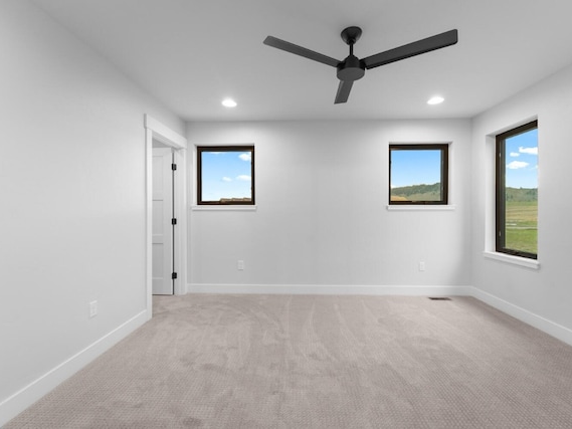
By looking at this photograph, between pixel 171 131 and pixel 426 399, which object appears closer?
pixel 426 399

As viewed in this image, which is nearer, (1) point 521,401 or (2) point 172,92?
(1) point 521,401

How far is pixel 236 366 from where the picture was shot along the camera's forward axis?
2.17 m

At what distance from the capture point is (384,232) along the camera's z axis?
402 cm

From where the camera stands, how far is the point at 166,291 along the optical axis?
4072 mm

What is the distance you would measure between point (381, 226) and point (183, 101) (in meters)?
2.98

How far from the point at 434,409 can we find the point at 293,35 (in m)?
2.59

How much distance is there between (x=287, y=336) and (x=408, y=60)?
2.63 meters

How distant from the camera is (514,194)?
11.1 ft

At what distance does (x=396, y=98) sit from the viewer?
129 inches

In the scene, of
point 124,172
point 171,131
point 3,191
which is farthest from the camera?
point 171,131

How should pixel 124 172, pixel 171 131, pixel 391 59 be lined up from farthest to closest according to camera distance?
pixel 171 131 → pixel 124 172 → pixel 391 59

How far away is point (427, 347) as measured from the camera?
245 centimetres

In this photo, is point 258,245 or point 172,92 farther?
point 258,245

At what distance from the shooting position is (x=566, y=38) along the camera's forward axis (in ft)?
6.91

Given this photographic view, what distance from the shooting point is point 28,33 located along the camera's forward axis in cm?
180

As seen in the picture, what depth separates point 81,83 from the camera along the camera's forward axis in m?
2.21

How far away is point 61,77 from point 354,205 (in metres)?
3.30

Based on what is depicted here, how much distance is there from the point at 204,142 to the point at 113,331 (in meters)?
2.62

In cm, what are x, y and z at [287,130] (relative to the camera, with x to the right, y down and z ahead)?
(2, -119, 411)

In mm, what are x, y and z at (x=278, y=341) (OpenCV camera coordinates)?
(-61, 1122, 2590)

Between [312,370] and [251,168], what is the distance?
2.88 m

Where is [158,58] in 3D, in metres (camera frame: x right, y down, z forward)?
(-1.06, -1.30, 2.46)
